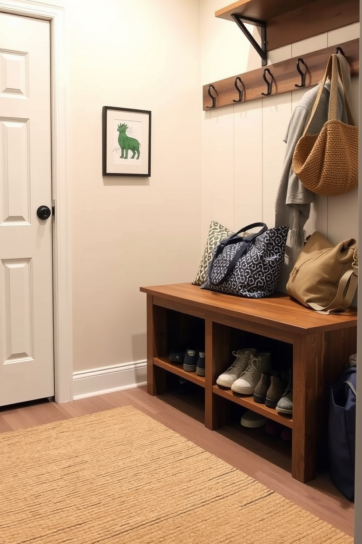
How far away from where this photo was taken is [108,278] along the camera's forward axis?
3.09 m

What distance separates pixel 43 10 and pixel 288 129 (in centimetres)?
138

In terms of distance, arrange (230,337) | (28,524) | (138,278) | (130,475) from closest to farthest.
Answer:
1. (28,524)
2. (130,475)
3. (230,337)
4. (138,278)

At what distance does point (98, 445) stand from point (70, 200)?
4.12 ft

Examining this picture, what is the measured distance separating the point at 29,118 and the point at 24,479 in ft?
5.62

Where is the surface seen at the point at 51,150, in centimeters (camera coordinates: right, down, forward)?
(-67, -64, 286)

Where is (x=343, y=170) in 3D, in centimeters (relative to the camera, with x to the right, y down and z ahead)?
(67, -42, 226)

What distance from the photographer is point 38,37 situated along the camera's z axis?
109 inches

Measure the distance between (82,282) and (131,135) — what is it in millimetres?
874

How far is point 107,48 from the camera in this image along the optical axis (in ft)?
9.77

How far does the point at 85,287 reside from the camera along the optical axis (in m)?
3.01

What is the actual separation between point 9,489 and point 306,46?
7.57ft

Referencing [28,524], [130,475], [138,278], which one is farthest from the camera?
[138,278]

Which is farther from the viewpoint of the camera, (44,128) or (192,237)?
(192,237)

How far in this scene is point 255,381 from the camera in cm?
240

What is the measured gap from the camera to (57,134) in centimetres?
283

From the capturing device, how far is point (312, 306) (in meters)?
2.31

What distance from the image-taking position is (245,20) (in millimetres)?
2807

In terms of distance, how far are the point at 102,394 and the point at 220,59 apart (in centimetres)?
203

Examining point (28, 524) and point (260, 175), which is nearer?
point (28, 524)

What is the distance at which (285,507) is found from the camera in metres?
1.89

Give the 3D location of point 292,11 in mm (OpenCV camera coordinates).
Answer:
(542, -1269, 2663)
